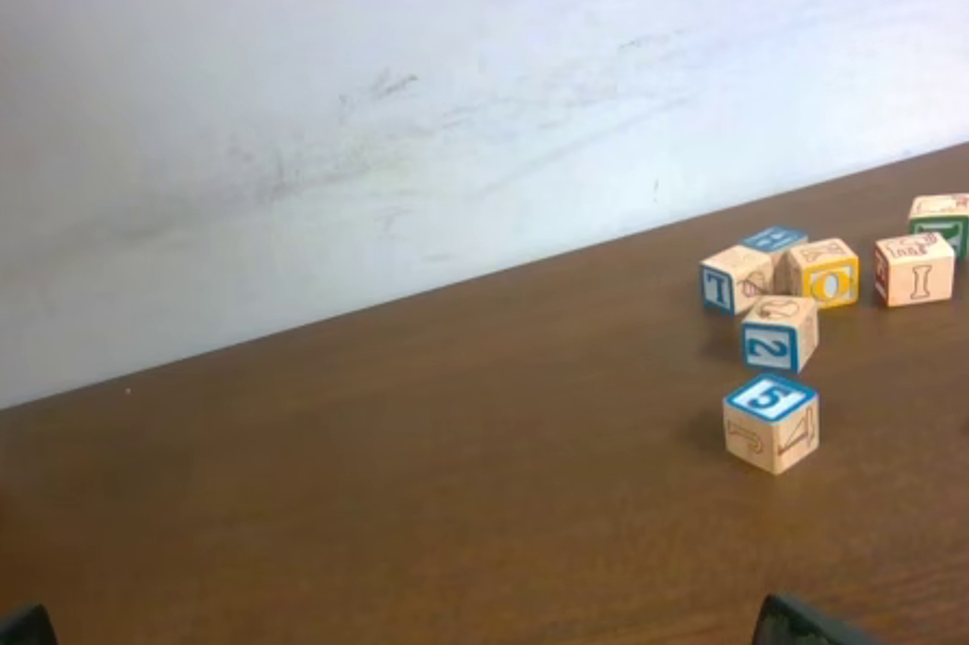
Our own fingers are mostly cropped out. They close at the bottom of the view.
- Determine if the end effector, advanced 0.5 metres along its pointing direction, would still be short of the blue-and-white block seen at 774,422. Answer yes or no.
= No
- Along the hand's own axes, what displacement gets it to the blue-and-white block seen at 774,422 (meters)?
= right by 0.162; down by 0.079; forward by 0.203
